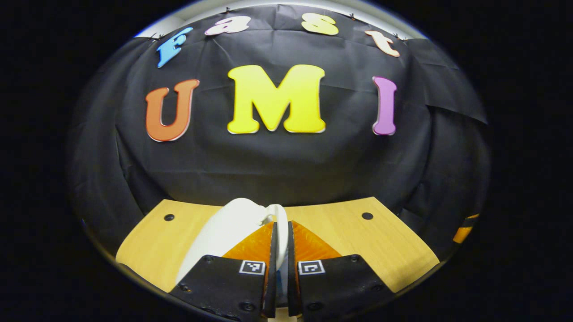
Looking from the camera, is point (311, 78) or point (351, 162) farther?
point (351, 162)

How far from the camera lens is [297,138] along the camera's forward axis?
1.648 feet

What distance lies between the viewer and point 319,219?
0.509m

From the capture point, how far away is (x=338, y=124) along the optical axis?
0.497 meters

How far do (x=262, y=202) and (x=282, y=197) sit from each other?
89 millimetres

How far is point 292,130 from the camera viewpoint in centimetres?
49.0

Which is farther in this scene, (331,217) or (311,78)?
(331,217)

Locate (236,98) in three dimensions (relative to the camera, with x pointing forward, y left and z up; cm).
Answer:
(44.0, 17.3, 26.5)

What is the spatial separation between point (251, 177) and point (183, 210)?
14.55 inches

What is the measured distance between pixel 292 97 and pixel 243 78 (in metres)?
0.201

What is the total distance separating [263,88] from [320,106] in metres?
0.218

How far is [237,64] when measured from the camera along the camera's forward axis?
39.9cm

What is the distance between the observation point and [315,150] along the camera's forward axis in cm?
52.1

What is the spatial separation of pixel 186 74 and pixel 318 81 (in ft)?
1.808

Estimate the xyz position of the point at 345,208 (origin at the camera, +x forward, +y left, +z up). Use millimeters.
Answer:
(565, -266, -225)

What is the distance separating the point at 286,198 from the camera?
22.91 inches

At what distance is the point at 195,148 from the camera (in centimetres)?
48.0

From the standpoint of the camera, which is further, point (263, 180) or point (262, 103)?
point (263, 180)

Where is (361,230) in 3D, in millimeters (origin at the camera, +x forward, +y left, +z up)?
(421, -282, -282)

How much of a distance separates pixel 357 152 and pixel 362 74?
1.307ft

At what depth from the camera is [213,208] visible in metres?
0.544
